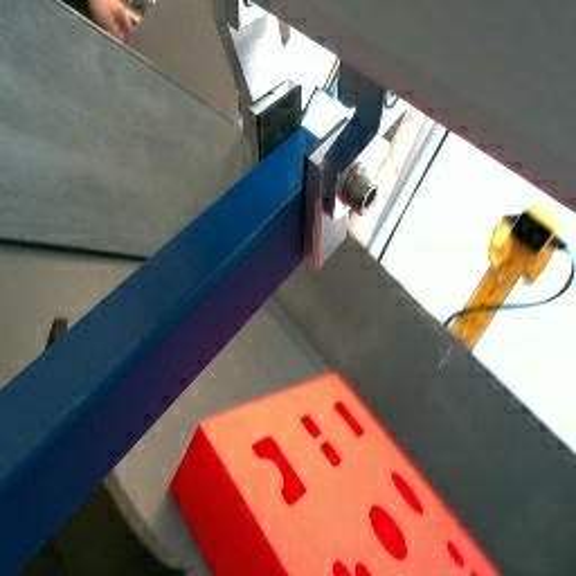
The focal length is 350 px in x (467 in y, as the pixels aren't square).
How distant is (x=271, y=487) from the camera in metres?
0.24

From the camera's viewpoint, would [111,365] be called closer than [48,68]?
Yes

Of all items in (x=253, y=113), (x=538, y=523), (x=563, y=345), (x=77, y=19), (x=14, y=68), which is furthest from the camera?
(x=563, y=345)

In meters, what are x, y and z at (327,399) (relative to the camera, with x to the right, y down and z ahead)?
(0.048, 0.088, 0.368)

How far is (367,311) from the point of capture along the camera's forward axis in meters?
0.55

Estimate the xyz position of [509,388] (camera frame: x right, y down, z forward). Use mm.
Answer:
(307, 101, 468)

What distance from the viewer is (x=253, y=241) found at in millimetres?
118

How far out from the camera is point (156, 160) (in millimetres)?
472

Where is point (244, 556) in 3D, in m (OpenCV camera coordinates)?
(-0.023, 0.124, 0.214)

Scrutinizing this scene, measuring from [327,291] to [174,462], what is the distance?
35.6 cm

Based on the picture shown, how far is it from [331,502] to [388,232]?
17.03 inches

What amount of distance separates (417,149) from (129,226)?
1.463 ft

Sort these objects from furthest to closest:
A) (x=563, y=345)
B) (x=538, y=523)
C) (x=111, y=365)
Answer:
(x=563, y=345) > (x=538, y=523) > (x=111, y=365)

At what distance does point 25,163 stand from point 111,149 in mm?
98

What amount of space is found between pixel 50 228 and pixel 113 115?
0.14 meters

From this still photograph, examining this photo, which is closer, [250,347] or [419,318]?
[250,347]

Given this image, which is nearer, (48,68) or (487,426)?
(48,68)

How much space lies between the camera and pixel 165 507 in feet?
0.79

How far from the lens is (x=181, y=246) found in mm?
117

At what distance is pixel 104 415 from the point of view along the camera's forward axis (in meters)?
0.10

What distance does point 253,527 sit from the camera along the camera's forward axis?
0.694 ft

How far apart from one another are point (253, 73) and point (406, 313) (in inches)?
17.93

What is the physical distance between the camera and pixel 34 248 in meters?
0.34
